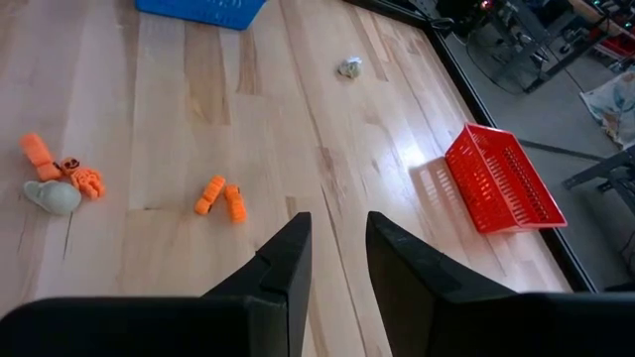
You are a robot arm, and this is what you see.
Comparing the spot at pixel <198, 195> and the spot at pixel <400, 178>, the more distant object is the spot at pixel <400, 178>.
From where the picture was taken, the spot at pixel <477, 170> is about 41.4 cm away.
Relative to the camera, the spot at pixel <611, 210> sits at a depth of 266.1 cm.
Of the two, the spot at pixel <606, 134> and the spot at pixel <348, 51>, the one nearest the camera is the spot at pixel <348, 51>.
